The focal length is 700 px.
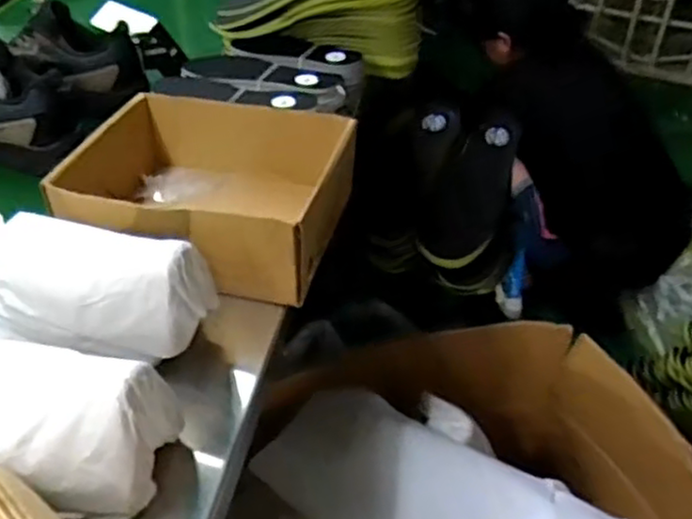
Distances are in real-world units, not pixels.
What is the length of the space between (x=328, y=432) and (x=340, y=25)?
57.1cm

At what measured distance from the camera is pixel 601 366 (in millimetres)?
963

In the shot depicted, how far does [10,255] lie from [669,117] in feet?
7.473

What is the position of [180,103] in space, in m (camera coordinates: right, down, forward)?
(-0.196, -0.185, 0.819)

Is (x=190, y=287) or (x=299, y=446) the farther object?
(x=299, y=446)

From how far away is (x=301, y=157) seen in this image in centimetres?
82.4

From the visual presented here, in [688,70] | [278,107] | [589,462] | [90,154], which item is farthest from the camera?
[688,70]

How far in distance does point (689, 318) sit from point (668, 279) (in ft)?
0.299

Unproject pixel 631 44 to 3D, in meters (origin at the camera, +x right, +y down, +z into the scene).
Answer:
(0.882, -0.666, 2.230)

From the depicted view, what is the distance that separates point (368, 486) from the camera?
0.768 metres

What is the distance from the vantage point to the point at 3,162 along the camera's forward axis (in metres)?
0.869

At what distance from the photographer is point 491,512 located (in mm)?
756

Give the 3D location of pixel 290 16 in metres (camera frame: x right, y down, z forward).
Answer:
(-0.079, -0.347, 0.995)

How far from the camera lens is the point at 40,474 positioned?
474 mm

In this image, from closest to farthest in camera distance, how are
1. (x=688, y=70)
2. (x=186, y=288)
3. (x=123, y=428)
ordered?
(x=123, y=428) → (x=186, y=288) → (x=688, y=70)

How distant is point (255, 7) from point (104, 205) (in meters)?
0.491

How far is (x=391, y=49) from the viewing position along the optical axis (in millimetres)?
1026

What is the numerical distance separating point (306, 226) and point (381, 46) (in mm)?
489

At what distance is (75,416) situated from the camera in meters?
0.471

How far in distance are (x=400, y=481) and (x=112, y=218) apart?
41.7cm

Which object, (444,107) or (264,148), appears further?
(444,107)

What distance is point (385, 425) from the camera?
834mm

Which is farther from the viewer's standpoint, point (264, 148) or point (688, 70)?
point (688, 70)
